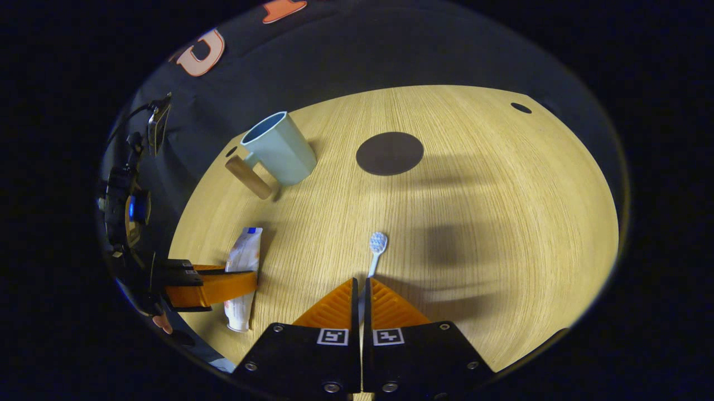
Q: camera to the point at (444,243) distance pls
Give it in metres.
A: 0.145 m
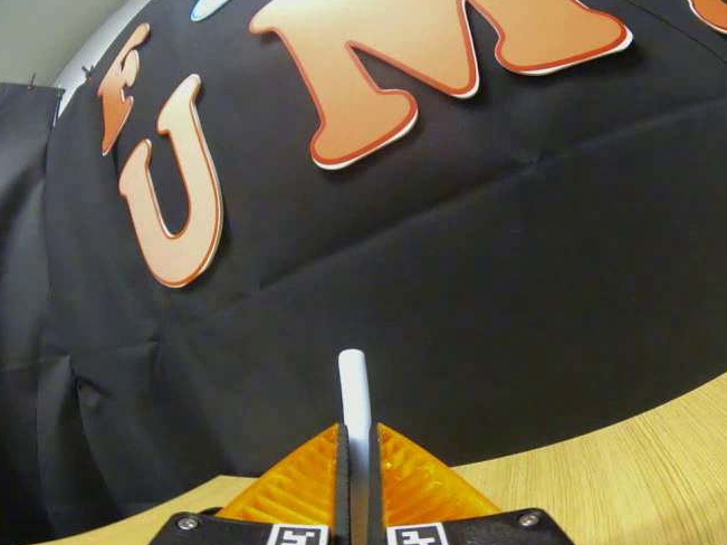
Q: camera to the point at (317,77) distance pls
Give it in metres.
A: 0.316 m
